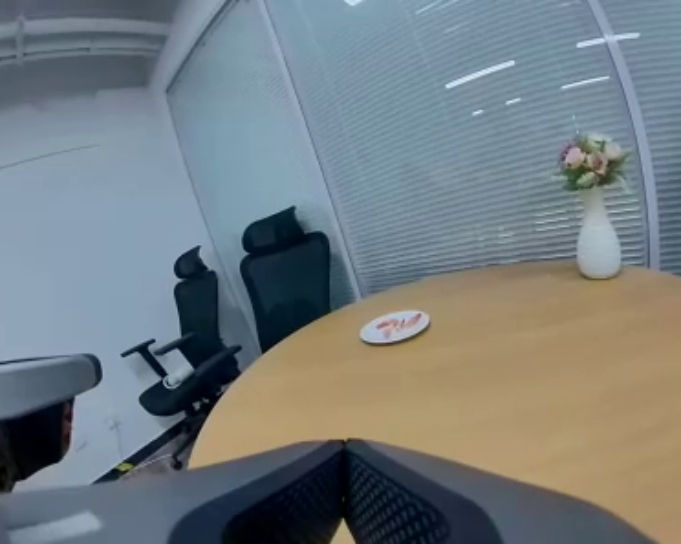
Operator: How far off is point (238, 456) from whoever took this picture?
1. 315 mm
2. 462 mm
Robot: 1
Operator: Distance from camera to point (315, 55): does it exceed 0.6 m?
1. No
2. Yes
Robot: 2
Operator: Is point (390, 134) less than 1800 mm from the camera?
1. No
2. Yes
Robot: 2
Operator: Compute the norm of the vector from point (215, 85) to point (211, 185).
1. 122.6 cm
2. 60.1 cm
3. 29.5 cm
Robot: 2
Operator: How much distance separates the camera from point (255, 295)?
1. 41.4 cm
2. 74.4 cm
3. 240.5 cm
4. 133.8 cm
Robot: 4
